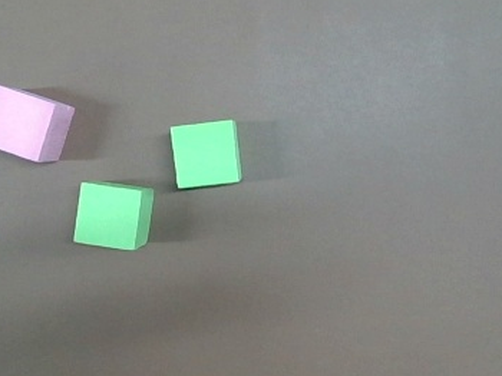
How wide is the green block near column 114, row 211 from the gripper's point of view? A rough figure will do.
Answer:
7 cm
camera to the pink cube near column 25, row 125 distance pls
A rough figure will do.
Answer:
53 cm
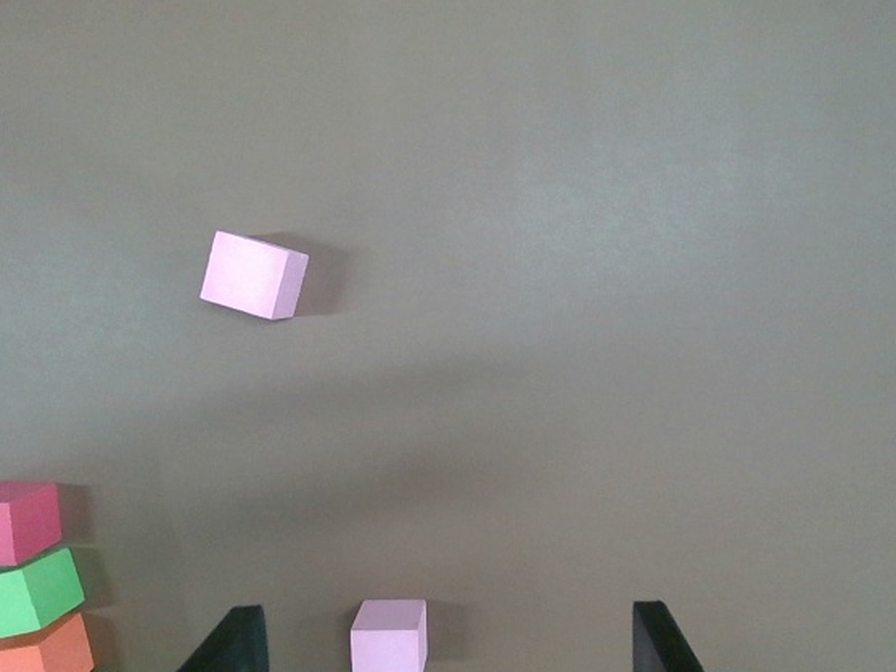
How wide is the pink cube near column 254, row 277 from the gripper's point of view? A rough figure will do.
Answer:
8 cm
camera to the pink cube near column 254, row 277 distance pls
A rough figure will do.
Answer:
52 cm
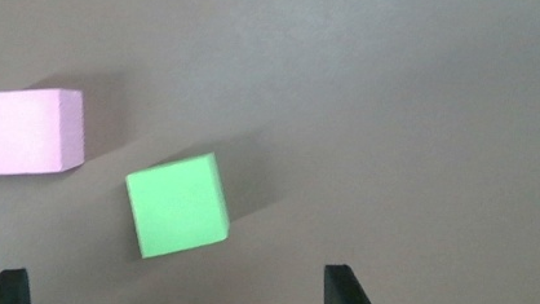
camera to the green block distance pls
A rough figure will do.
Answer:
35 cm
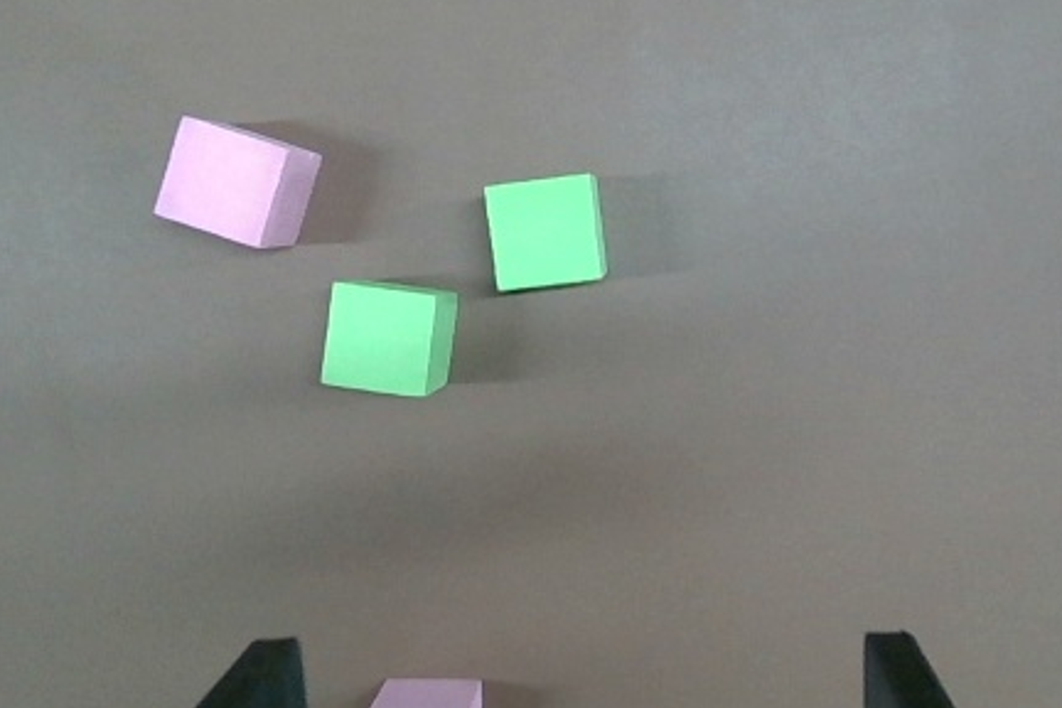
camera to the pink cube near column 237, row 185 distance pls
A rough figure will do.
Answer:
53 cm
